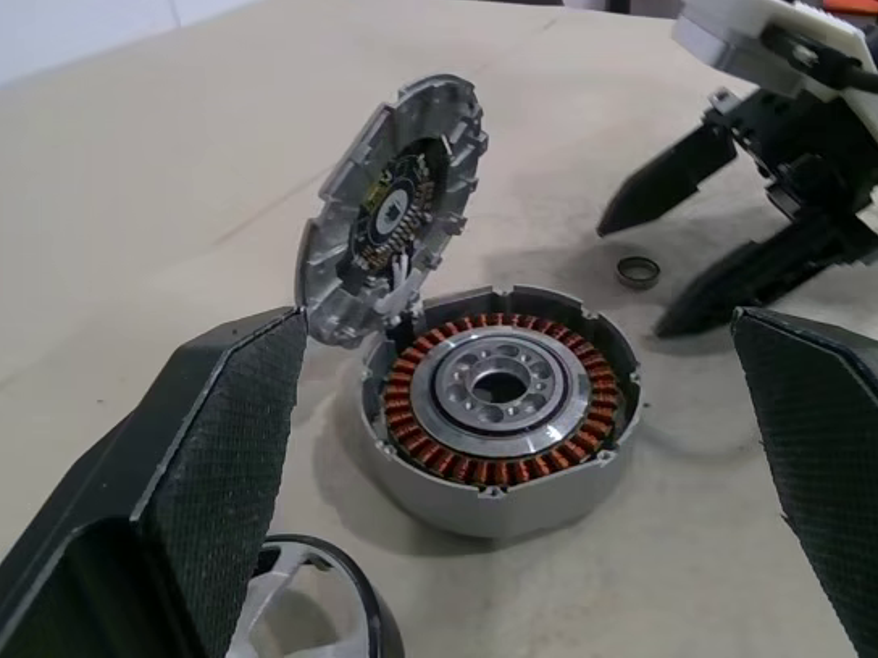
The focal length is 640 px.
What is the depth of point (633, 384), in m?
0.194
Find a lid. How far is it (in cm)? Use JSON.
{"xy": [394, 197], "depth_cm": 18.5}
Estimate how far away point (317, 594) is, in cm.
15.7
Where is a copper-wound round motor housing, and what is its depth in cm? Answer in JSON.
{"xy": [502, 392], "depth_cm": 20.4}
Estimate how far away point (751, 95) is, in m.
0.248
